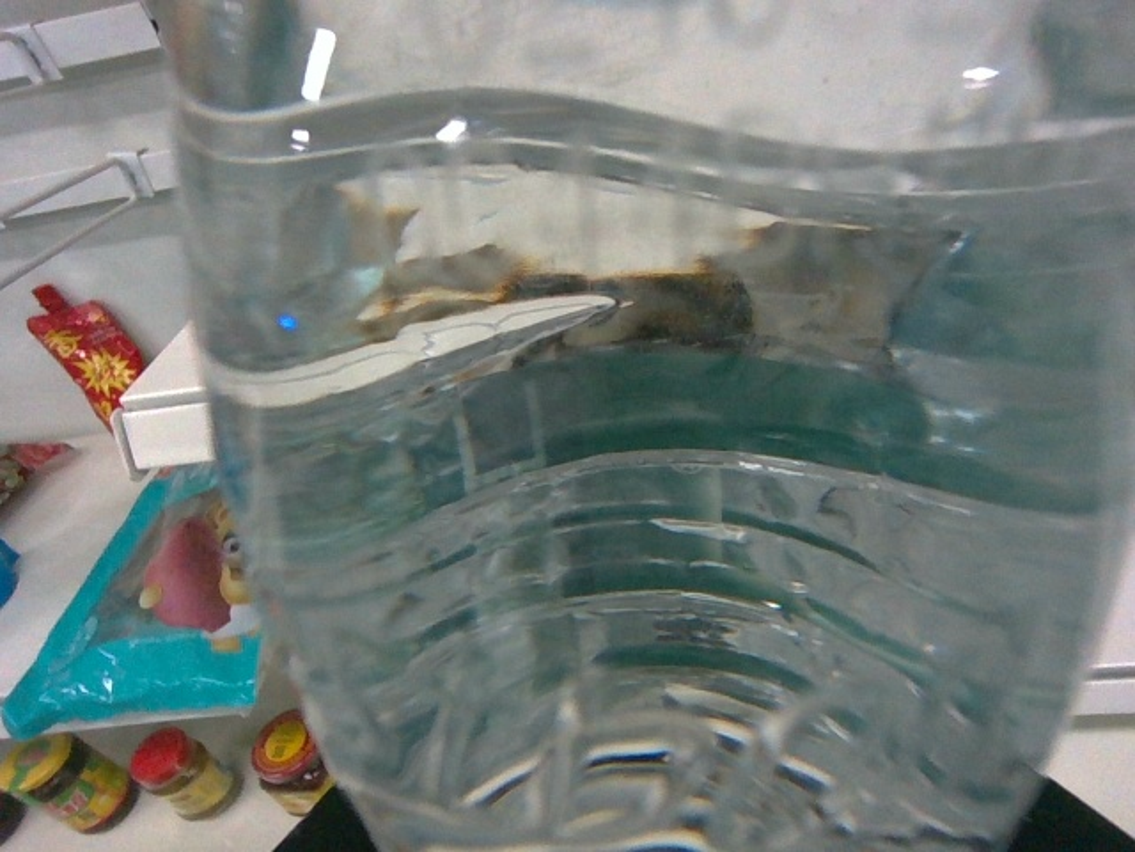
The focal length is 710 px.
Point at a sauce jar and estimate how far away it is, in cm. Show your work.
Location: (174, 767)
Edges: (143, 743), (226, 806)
Apparent size = sqrt((226 - 143)**2 + (806 - 743)**2) = 104 px
Physical size ~ 11.0 cm
Distance from the camera = focal length * physical size / apparent size = 710 * 11.0 / 104 = 75.1 cm
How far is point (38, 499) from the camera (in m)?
0.723
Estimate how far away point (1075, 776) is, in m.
0.629
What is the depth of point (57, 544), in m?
0.662
